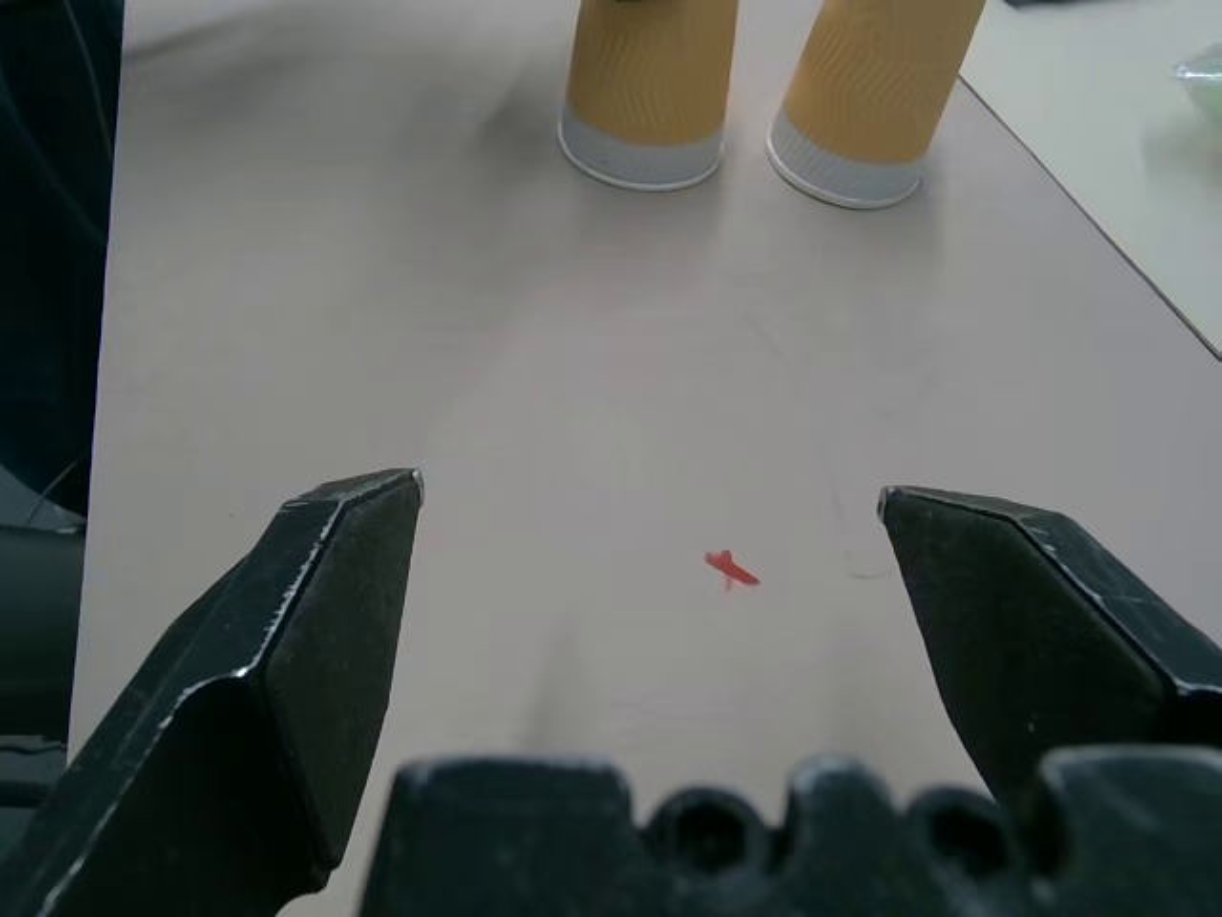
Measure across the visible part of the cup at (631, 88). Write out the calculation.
Real span ≈ 6.4 cm
Endpoints: (569, 82), (727, 99)
Apparent span = sqrt((727 - 569)^2 + (99 - 82)^2) = 159 px
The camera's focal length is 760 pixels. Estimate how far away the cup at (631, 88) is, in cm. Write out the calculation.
Depth = focal length * real span / apparent span = 760 * 6.4 / 159 = 30.6 cm
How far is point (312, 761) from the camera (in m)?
0.063
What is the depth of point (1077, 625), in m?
0.065
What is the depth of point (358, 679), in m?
0.075
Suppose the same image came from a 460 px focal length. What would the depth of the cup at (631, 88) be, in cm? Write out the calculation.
Depth = focal length * real span / apparent span = 460 * 6.4 / 159 = 18.5 cm
